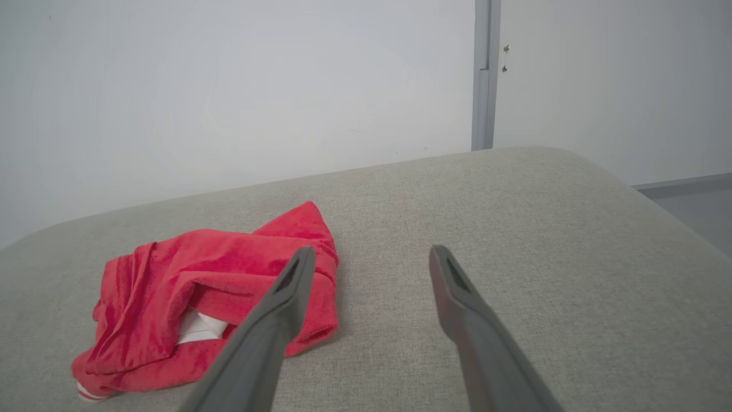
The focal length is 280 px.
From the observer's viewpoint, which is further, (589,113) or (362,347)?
(589,113)

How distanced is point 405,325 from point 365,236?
10.9 cm

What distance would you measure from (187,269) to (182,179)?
1.875 ft

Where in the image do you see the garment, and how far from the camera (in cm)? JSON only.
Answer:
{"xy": [211, 292], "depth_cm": 19.5}

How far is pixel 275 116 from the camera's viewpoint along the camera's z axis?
602 mm

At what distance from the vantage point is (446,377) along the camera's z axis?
179mm

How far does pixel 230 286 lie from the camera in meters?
0.186

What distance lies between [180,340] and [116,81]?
622 mm

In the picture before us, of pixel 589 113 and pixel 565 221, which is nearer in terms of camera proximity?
pixel 565 221

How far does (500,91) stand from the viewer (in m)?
0.600

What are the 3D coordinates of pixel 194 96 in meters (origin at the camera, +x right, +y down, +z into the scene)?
(-0.352, -0.224, 0.579)

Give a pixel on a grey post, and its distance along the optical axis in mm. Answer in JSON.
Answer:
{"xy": [485, 74], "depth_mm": 563}

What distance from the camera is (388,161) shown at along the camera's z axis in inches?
25.74

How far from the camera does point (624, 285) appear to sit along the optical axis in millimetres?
208

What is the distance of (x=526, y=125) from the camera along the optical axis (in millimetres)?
642

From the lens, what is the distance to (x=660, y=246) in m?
0.233

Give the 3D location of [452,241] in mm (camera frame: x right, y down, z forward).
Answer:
(84, 36, 271)

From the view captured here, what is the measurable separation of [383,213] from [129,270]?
0.251m

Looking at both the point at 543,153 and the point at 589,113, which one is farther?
the point at 589,113
